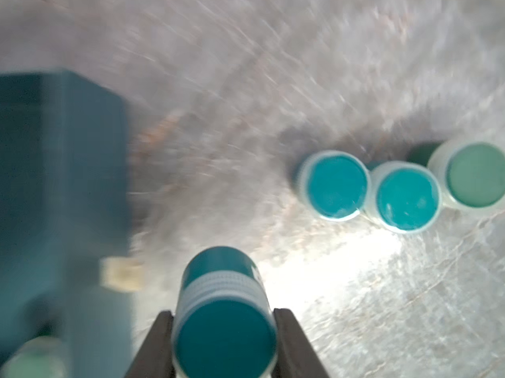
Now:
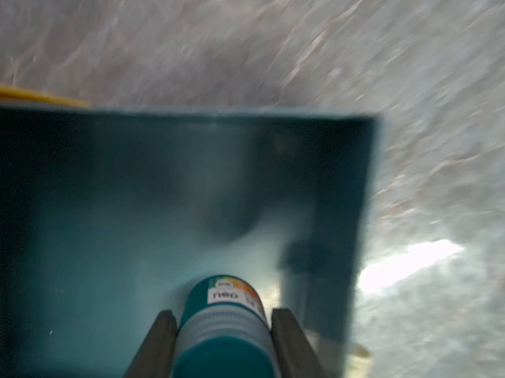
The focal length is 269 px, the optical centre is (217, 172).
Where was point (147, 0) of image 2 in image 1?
[4, 10]
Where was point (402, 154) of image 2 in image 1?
[204, 117]
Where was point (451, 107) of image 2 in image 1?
[233, 79]
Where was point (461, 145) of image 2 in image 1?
[244, 107]
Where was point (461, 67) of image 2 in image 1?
[235, 49]
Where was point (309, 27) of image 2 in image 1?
[127, 25]
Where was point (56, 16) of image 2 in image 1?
out of view
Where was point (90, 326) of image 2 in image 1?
out of view
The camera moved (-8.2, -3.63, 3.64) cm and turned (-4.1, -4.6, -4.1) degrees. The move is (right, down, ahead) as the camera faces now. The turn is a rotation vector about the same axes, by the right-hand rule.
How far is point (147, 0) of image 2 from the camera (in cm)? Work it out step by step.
Same point in image 1: (4, 10)
Lens distortion: small, but non-square pixels can throw off triangulation
Depth by eye ≈ 14.4 cm
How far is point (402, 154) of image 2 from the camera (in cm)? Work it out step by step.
Same point in image 1: (204, 117)
Lens distortion: small
With the camera's turn undone = (204, 117) rotated by (4.1, 4.6, 4.1) degrees = (230, 97)
Disparity in x = 230 − 402 = -172 px
Pixels from centre = 230 − 217 = 13 px
Depth = (focal length × move right − pixels from centre × move ahead) ÷ disparity = (269 × (-8.2) − 13 × 3.64) ÷ (-172) = (-2205.8 − 47.32) ÷ (-172) = -2253.12 ÷ (-172) = 13.1 cm
